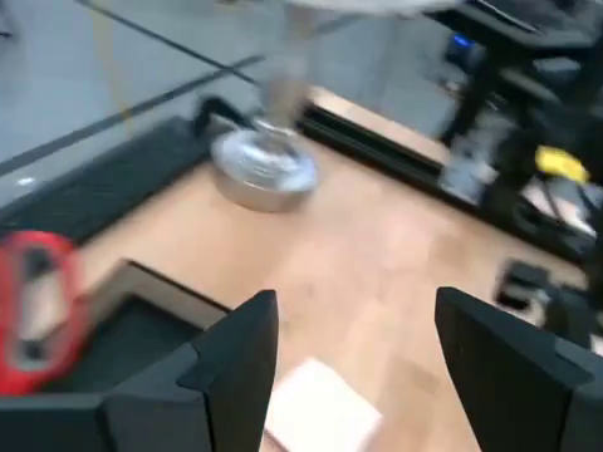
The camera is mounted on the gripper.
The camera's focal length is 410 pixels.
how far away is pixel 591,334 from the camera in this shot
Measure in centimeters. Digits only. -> 28.0
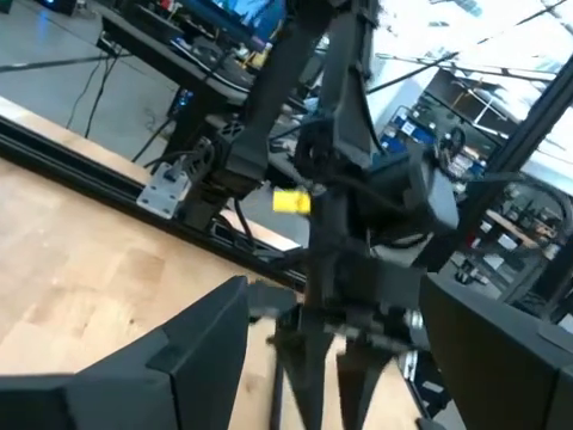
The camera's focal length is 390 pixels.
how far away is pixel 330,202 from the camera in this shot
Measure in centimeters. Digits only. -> 33.5
